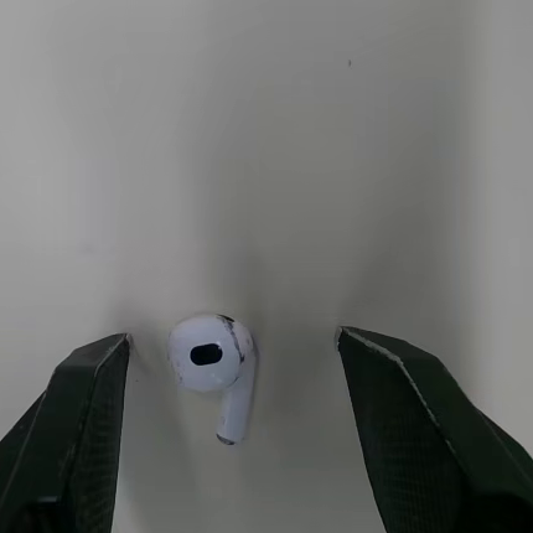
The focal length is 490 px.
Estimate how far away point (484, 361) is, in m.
0.112
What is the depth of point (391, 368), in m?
0.077
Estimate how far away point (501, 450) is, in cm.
6.3
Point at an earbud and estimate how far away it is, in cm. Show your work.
Pixel: (210, 347)
Edge pixels: (177, 379), (253, 379)
Size in the image = 253 - 177 = 76 px
Actual size ≈ 1.7 cm
Distance = focal length * actual size / size in the image = 490 * 1.7 / 76 = 11.0 cm
